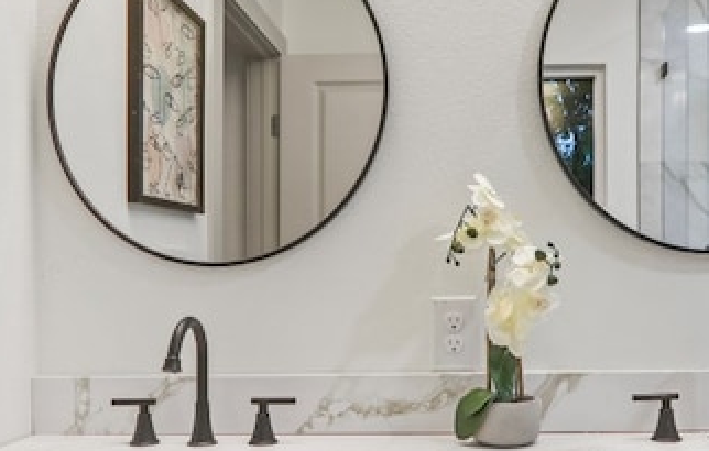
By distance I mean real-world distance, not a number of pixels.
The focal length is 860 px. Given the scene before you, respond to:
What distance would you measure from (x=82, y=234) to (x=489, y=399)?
805 millimetres

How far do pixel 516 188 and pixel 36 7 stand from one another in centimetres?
96

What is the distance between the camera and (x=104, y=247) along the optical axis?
1637mm

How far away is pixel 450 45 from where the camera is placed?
1555 millimetres

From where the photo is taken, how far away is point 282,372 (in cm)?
160

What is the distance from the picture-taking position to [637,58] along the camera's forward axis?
1.51 meters

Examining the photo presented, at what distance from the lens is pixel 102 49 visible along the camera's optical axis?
1607 millimetres

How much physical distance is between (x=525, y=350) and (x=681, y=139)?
1.56ft

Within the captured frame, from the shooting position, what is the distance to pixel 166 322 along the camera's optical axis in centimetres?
162

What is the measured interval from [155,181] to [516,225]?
66cm

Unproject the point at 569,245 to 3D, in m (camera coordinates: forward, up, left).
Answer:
(1.54, -0.04, -0.39)

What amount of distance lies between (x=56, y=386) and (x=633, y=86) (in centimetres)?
118

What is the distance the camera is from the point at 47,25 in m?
1.64

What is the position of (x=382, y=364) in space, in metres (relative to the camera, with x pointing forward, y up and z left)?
(1.58, -0.25, -0.05)

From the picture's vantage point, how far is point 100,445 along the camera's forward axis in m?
1.55

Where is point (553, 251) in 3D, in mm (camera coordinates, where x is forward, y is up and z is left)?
(1478, -46, -349)

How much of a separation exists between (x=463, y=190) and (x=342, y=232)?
23 centimetres

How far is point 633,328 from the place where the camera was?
5.04 ft
